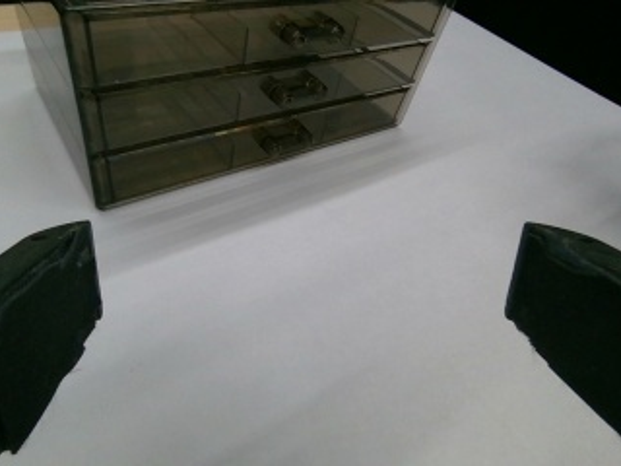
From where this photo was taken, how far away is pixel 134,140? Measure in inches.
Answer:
7.8
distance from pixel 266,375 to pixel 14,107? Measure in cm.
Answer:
23.4
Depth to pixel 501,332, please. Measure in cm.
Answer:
22.6
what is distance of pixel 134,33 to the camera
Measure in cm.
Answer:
16.5
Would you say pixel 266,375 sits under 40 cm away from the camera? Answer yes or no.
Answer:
Yes
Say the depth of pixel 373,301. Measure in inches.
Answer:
8.6
